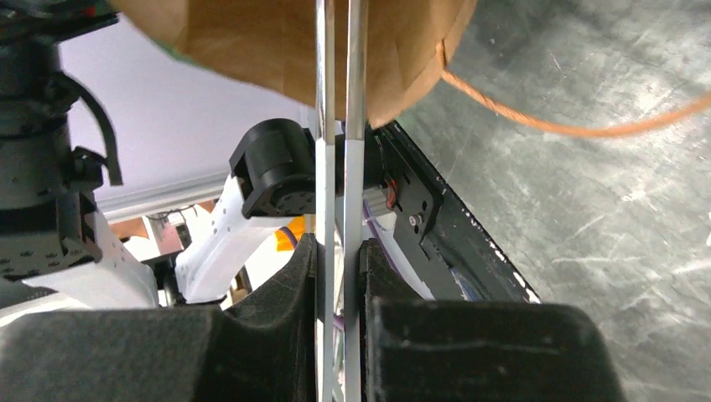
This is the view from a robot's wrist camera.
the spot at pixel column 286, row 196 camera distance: 309 millimeters.
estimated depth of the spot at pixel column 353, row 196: 127 millimeters.
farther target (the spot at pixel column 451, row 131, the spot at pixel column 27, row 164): The spot at pixel column 451, row 131.
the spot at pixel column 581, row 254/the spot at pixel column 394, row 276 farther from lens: The spot at pixel column 581, row 254.
